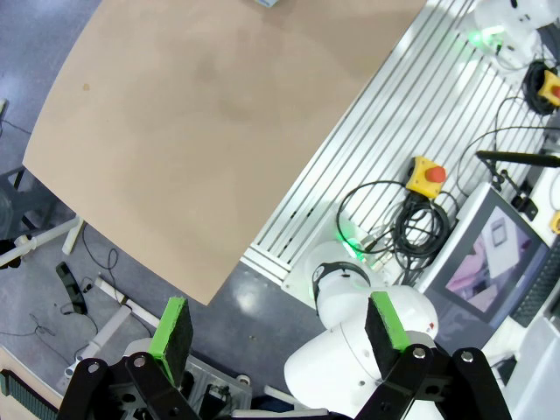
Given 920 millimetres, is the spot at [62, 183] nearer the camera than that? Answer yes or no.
Yes.
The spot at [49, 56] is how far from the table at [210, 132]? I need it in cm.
162.7 centimetres.
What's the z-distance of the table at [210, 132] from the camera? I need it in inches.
23.2 inches.
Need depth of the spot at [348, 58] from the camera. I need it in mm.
546 millimetres.
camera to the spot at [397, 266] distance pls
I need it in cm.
77.5 centimetres.
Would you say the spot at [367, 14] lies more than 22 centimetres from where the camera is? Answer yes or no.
Yes.
